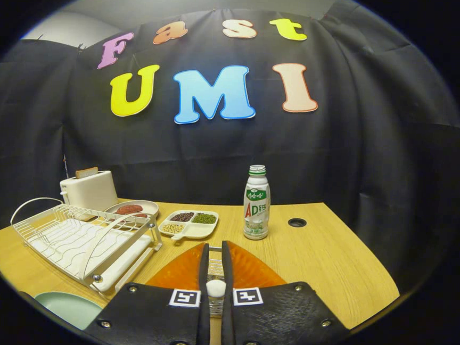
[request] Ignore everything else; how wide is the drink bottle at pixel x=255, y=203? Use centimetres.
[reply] About 6 cm, judging by the image.
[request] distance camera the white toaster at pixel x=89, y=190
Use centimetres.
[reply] Approximately 48 cm.
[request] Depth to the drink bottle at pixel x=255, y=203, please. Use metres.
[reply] I'd say 0.37 m.
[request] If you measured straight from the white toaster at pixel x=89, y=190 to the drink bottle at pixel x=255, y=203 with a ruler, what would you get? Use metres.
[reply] Roughly 0.53 m in a straight line.
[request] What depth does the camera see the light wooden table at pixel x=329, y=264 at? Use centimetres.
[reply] 25 cm, roughly.
